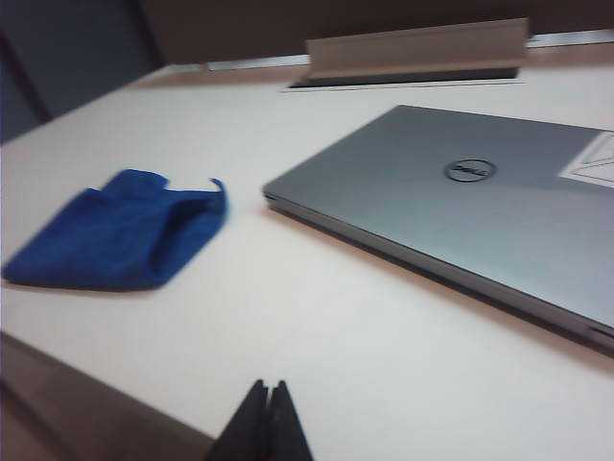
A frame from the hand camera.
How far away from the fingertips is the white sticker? 34.5 centimetres
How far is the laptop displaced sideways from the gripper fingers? Right: 13.9 centimetres
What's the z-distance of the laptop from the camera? 32.6 centimetres
